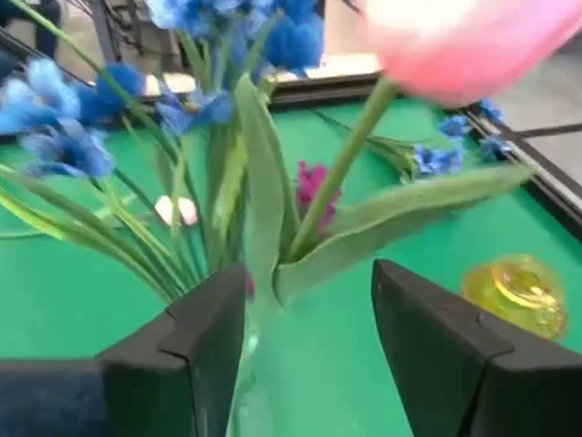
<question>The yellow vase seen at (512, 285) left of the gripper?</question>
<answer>no</answer>
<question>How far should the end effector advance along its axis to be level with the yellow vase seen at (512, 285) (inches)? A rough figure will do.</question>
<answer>6 in ahead.</answer>
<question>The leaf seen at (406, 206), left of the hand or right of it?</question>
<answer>Right, I think.</answer>
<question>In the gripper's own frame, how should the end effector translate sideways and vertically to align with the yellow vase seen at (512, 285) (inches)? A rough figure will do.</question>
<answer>You'd move 6 in to the right and 3 in down.</answer>
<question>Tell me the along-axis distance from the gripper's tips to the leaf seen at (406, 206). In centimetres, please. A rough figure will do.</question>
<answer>The leaf seen at (406, 206) is 2 cm ahead.</answer>
